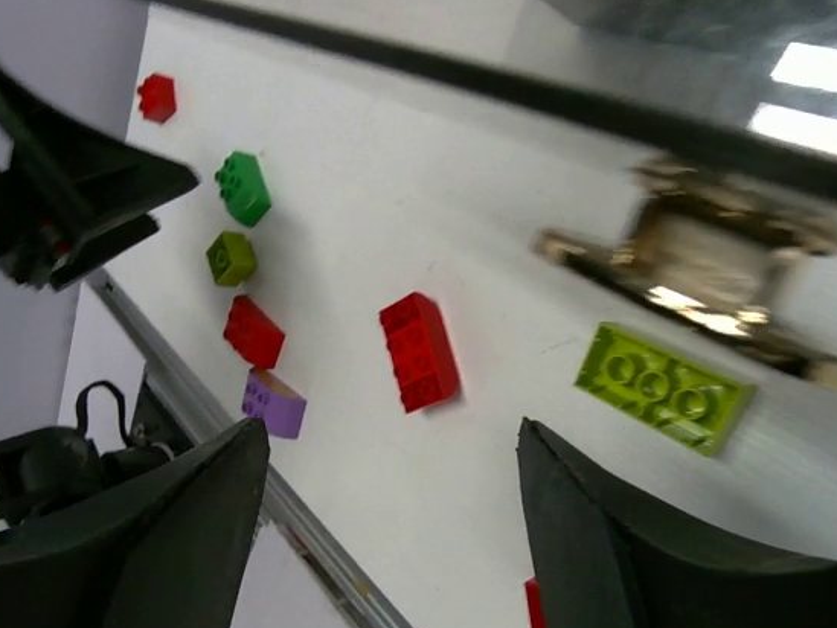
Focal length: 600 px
**Question:** If the camera faces along -z, as in OpenGL, which would have the smaller z coordinate, the green brick at [677, 395] or the small dark green lego at [240, 180]?
A) the green brick
B) the small dark green lego
**Answer:** B

**Question:** Moving from the small dark green lego at [240, 180] to the green brick at [677, 395], does the horizontal pixel coordinate increase?
A) yes
B) no
**Answer:** A

**Question:** Which piece, left or right, would the small dark green lego at [240, 180] land in if the picture were sliced top to bottom at a point between the small dark green lego at [240, 180] and the green brick at [677, 395]?
A) right
B) left
**Answer:** B

